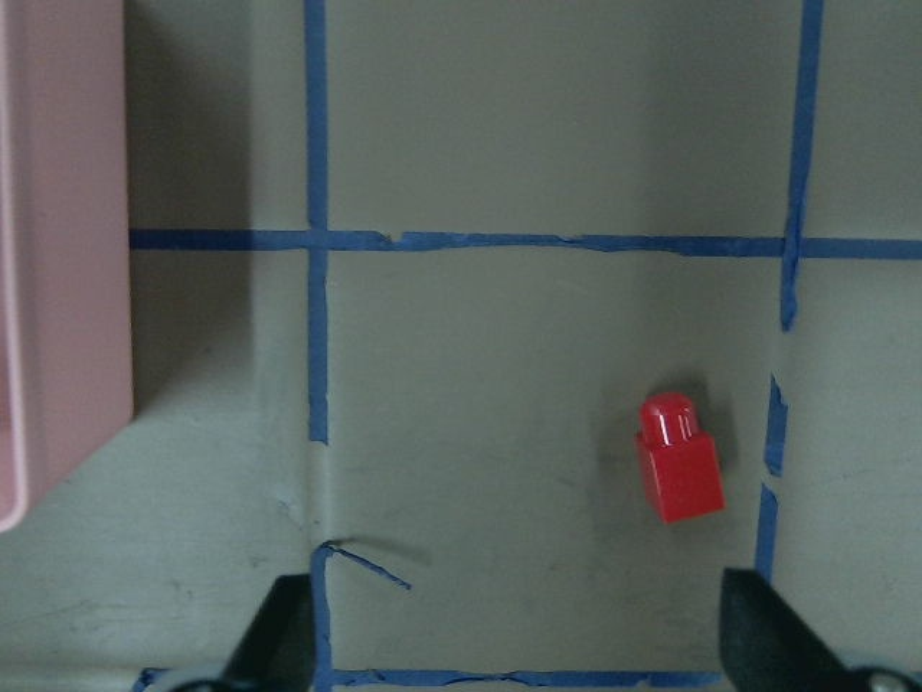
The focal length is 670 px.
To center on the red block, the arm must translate right.
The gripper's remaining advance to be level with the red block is 16 cm.
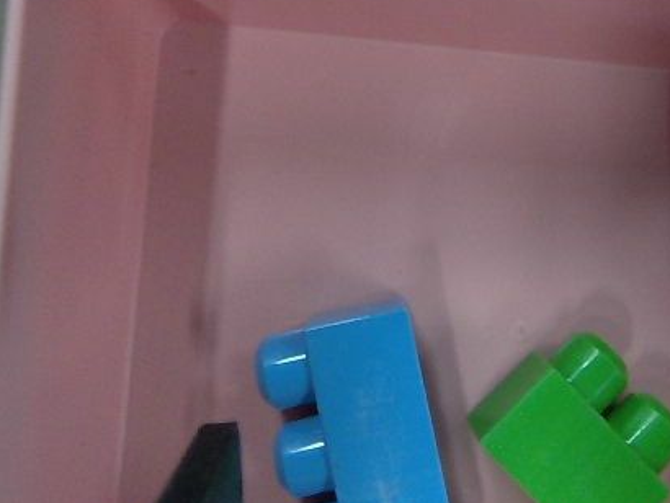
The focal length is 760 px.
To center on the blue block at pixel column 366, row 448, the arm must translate left.
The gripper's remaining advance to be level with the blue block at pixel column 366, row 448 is 10 cm.
